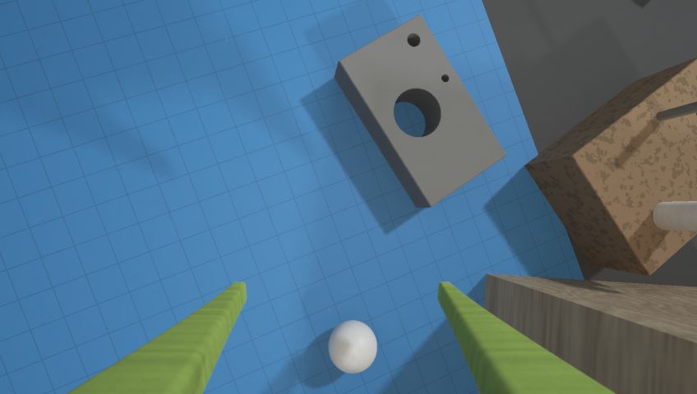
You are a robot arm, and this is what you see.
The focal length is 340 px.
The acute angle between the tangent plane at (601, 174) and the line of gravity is 90°.
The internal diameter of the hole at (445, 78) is 0.5cm.
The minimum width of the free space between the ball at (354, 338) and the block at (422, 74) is 7.3cm.
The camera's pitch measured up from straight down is 9°.
